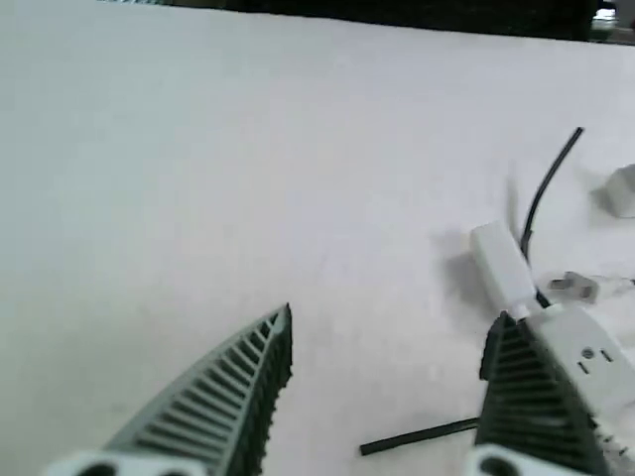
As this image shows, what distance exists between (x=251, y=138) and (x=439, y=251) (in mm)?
133

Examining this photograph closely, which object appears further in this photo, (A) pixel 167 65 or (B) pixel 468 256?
(A) pixel 167 65

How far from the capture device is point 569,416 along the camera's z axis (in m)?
0.081

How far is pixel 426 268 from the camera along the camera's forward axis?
0.245 metres

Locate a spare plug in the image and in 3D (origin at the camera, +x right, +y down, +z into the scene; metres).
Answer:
[501, 266], at (0.101, 0.018, 0.234)

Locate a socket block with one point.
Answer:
(585, 362)

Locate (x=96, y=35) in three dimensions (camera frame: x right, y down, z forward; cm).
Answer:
(-15.0, -14.1, 32.3)

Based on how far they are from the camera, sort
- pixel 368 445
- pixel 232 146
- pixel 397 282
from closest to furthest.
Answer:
1. pixel 368 445
2. pixel 397 282
3. pixel 232 146

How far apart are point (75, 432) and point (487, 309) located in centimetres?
20.6

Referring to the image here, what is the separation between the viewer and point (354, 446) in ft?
0.671

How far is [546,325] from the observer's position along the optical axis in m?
0.215

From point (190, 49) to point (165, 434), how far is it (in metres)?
0.293

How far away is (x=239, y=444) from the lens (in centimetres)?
8.6

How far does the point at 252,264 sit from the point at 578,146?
0.217 m

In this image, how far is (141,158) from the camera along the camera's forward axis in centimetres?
27.6

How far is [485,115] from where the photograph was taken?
0.295 m

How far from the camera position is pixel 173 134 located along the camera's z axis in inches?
11.18

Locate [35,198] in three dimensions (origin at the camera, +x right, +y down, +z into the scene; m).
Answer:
(-0.157, -0.019, 0.261)

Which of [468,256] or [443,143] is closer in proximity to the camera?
[468,256]
